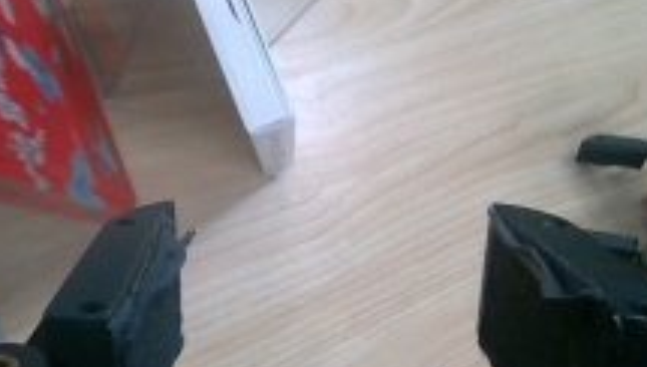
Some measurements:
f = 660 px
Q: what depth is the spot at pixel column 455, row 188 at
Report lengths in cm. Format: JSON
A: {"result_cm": 39.5}
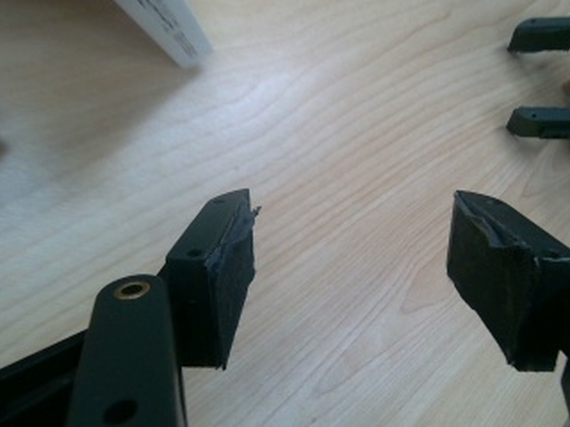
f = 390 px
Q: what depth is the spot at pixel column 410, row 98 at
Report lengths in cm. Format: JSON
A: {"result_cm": 21.8}
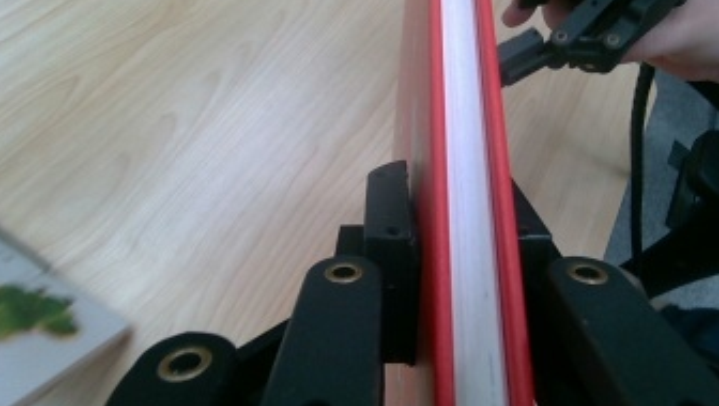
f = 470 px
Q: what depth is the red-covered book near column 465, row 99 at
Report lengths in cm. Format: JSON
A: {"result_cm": 8.4}
